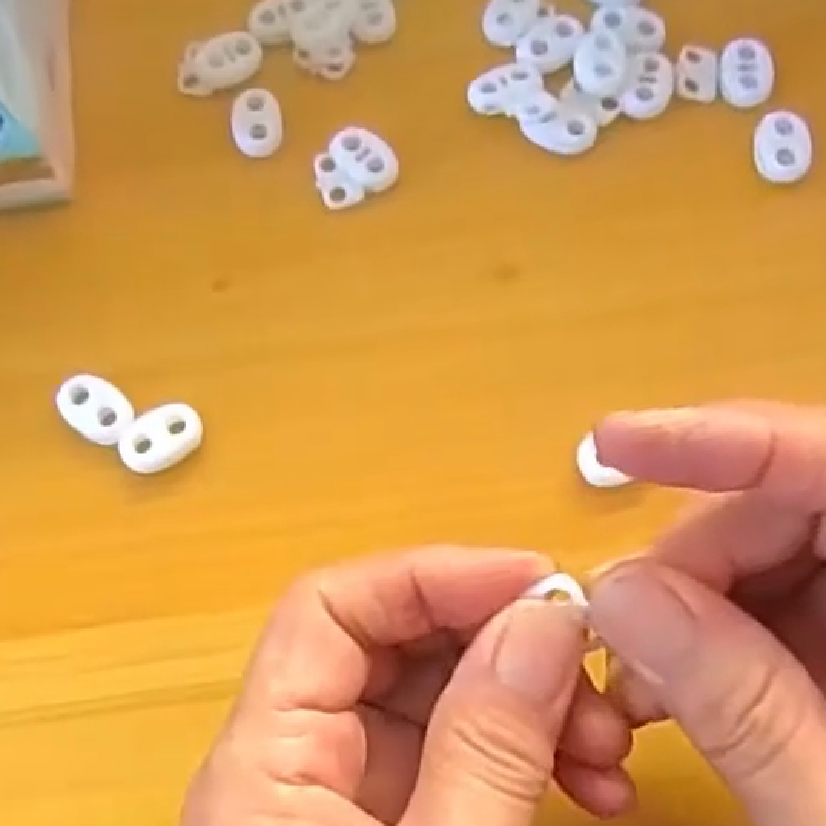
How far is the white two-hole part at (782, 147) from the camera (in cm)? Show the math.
Edge pixels: (782, 109), (782, 184)
True span ~ 2.2 cm
Apparent span = 184 - 109 = 75 px
Focal length ~ 1050 px
Depth = focal length * true span / apparent span = 1050 * 2.2 / 75 = 30.8 cm
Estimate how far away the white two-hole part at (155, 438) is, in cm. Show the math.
Edge pixels: (120, 458), (200, 418)
True span ~ 2.4 cm
Apparent span = sqrt((200 - 120)**2 + (458 - 418)**2) = 89 px
Depth = focal length * true span / apparent span = 1050 * 2.4 / 89 = 28.3 cm
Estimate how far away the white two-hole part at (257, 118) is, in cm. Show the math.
Edge pixels: (256, 87), (256, 158)
True span ~ 2.1 cm
Apparent span = 158 - 87 = 71 px
Depth = focal length * true span / apparent span = 1050 * 2.1 / 71 = 31.1 cm
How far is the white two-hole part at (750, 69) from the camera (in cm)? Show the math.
Edge pixels: (747, 37), (747, 108)
True span ~ 2.1 cm
Apparent span = 108 - 37 = 71 px
Depth = focal length * true span / apparent span = 1050 * 2.1 / 71 = 31.1 cm
